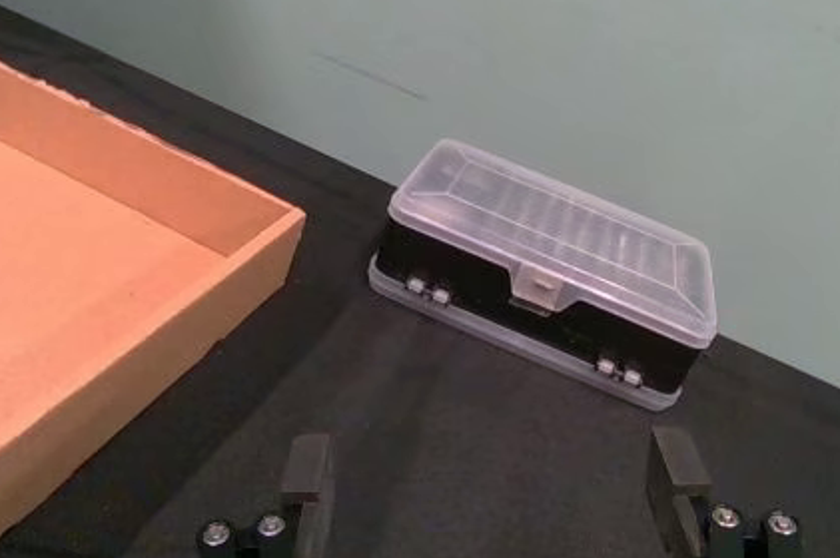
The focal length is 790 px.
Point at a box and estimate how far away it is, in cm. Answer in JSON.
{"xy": [581, 285], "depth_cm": 34.4}
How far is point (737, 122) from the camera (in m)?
0.64
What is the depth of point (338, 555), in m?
0.24
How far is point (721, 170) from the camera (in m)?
0.66
